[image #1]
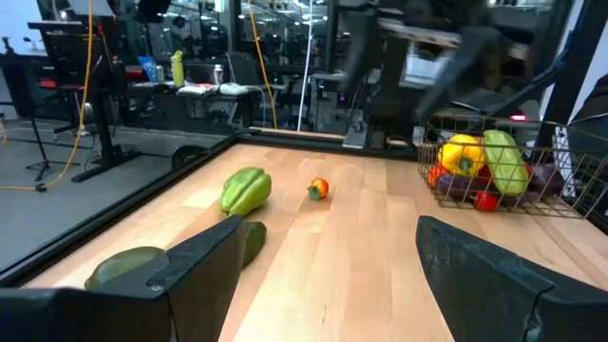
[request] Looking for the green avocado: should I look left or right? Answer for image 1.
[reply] Left
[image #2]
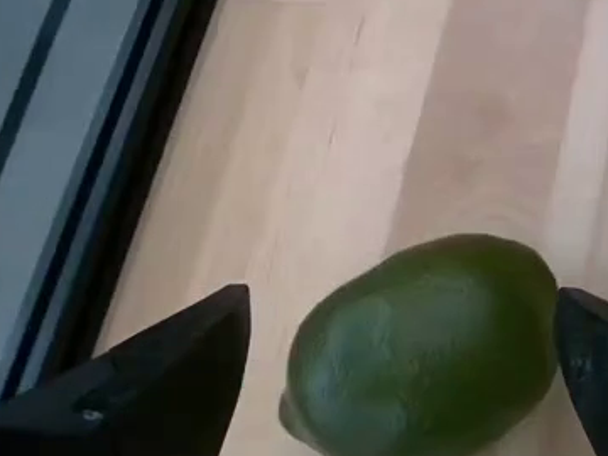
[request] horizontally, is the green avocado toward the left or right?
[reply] Right
